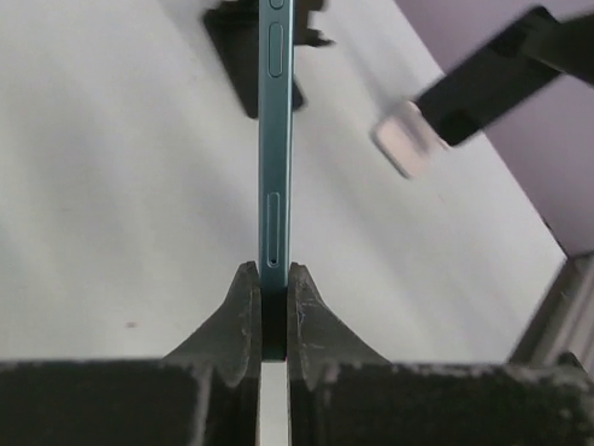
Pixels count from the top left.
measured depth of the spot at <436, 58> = 27.8 in
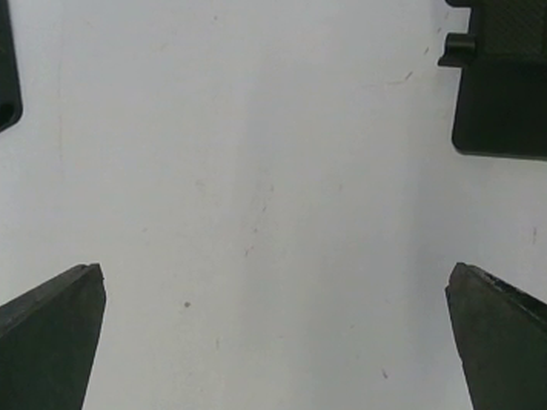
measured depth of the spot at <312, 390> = 14.5 in
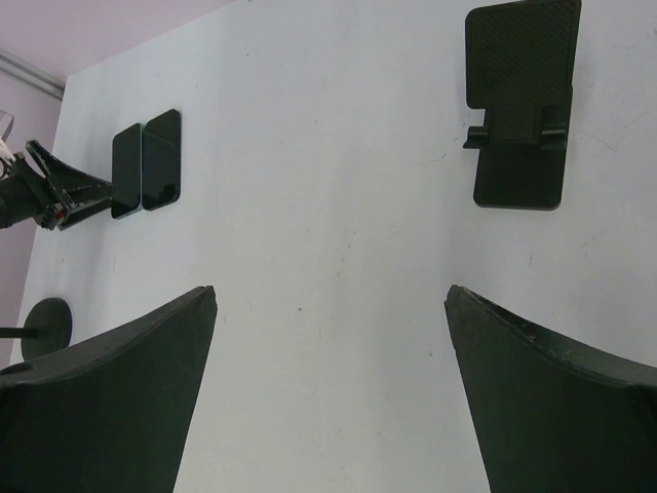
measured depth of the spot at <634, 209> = 12.2 in
